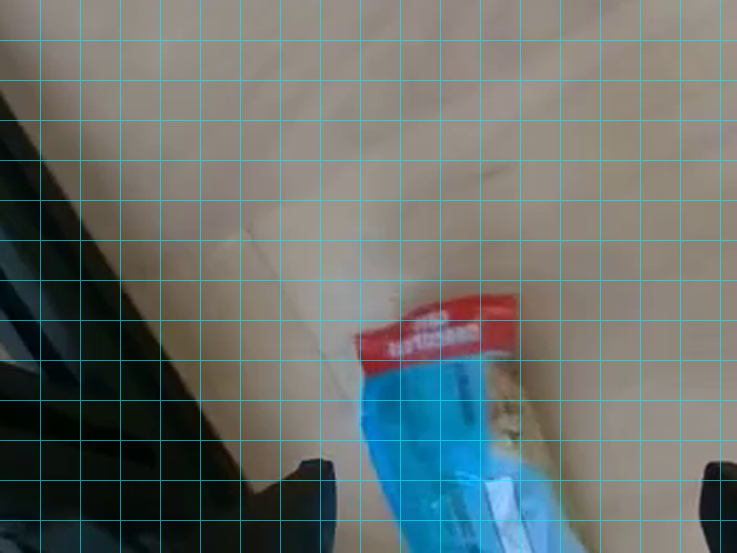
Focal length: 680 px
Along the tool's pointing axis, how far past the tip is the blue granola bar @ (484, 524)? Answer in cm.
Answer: approx. 1.5 centimeters
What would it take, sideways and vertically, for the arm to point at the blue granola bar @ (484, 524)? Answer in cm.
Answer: left by 0.5 centimeters, down by 1.7 centimeters
